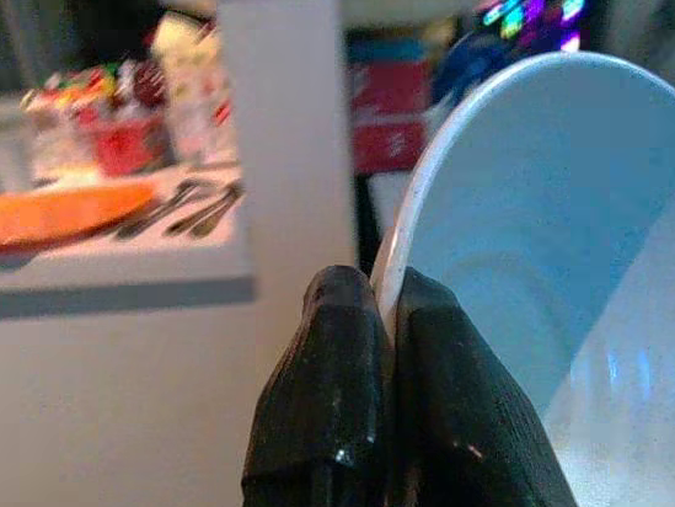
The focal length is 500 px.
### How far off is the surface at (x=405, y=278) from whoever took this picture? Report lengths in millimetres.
86 millimetres

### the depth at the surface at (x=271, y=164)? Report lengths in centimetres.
42.6 centimetres

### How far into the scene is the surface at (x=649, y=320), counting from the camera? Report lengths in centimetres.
15.7 centimetres

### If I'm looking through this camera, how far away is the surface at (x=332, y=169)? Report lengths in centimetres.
42.4 centimetres

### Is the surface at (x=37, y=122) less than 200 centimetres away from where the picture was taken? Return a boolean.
true

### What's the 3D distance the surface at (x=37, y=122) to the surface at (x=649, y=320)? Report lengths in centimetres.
97.2 centimetres

